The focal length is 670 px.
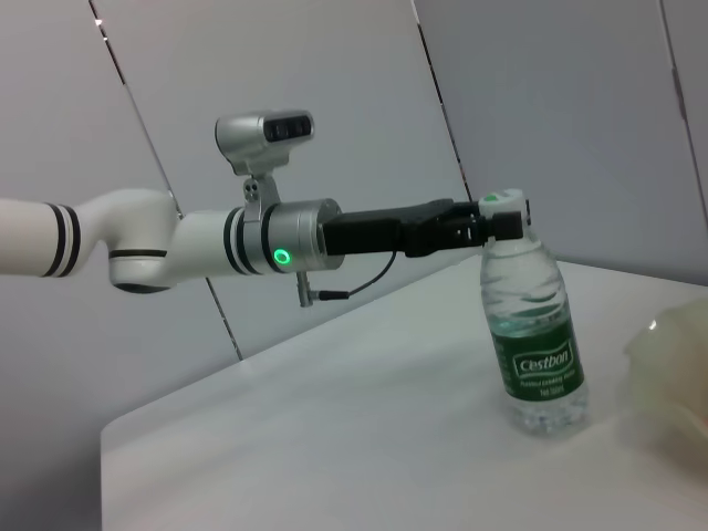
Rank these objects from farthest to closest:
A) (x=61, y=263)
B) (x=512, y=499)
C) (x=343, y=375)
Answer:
(x=343, y=375)
(x=61, y=263)
(x=512, y=499)

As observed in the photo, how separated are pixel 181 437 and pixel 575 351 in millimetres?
442

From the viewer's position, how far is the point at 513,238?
47.1 cm

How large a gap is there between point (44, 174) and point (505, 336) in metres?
0.59

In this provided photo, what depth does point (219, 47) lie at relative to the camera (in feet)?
2.80

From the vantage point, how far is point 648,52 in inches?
25.15

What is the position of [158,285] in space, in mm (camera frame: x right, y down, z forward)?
(-177, 16, 587)

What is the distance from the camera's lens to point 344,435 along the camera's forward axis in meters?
0.61

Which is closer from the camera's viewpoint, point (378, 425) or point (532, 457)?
point (532, 457)

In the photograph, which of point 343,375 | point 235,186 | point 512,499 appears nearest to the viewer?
point 512,499

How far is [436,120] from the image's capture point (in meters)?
0.98

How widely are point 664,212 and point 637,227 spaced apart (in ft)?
0.15

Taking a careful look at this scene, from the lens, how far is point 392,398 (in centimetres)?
65.1

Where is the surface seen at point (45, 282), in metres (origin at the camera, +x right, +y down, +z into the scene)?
(-0.376, 0.018, 0.806)

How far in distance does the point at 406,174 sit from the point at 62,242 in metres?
0.54

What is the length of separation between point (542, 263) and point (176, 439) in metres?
0.46

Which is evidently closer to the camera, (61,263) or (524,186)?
(61,263)

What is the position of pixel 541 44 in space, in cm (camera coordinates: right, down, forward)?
(20.2, -25.0, 76.0)

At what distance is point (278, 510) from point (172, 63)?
56.4 cm

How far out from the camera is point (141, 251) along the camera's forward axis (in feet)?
1.88

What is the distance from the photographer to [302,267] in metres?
0.54

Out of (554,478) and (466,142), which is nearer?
(554,478)

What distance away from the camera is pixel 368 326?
877 millimetres
